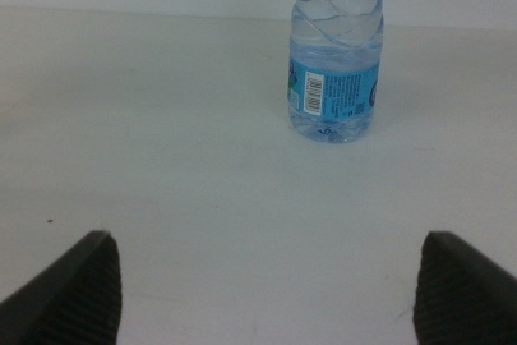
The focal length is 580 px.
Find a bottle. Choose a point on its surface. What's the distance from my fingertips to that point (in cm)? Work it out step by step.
Where the fingertips would meet: at (273, 268), depth ≈ 11.9 cm
Bottle: at (336, 37), depth ≈ 38.2 cm
Ahead = object depth − fingertip depth = 38.2 − 11.9 = 26.3 cm
Right of the fingertips ≈ 5.6 cm
Down from the fingertips ≈ -8.2 cm
Straight-line distance = √(ahead² + right² + down²) = √(26.3² + 5.6² + (-8.2)²) = 28.1 cm
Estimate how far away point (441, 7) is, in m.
0.612
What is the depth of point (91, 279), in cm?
9.8
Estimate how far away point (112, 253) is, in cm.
11.0
